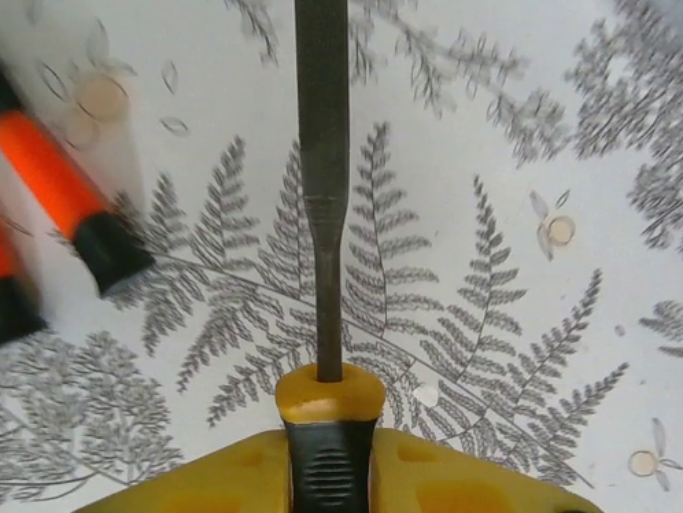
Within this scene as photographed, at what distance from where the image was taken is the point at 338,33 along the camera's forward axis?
0.077 meters

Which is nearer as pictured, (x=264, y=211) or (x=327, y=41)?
(x=327, y=41)

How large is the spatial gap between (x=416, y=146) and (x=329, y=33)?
68 mm

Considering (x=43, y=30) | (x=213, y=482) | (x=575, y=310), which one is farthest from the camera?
(x=575, y=310)

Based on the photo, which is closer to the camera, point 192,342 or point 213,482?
point 213,482

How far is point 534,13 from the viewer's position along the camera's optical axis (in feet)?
0.459

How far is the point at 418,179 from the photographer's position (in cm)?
14.2

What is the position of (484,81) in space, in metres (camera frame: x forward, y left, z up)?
(0.141, -0.038, 0.046)

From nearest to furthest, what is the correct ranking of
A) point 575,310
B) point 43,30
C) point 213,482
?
1. point 213,482
2. point 43,30
3. point 575,310

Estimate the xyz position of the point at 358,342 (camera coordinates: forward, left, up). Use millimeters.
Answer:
(146, -5, -23)

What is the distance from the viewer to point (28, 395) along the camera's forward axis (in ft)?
0.459

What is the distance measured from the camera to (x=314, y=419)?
7.9 cm

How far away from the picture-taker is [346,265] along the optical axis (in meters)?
0.143

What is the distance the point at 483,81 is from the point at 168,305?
4.00 inches

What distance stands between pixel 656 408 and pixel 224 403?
12.3 cm

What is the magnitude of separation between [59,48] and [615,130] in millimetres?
146

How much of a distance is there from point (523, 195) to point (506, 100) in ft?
0.083

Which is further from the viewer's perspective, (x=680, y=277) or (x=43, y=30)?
(x=680, y=277)

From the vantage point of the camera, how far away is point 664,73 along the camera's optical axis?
145 millimetres

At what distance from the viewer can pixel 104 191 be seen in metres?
0.135

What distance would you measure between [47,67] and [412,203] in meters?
0.099

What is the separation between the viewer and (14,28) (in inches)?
5.08

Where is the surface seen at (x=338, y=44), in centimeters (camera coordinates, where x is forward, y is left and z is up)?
(7.7, 0.1, 3.1)
